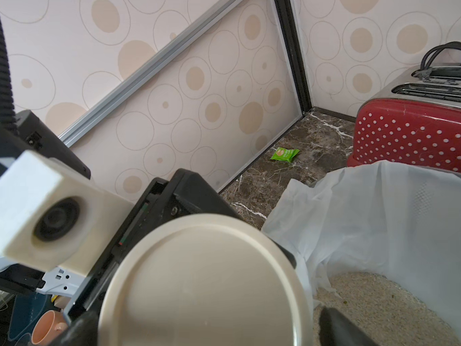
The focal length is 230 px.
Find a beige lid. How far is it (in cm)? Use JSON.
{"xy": [205, 328], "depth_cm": 9.0}
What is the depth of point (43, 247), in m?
0.084
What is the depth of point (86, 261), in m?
0.135
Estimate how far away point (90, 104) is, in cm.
56.5
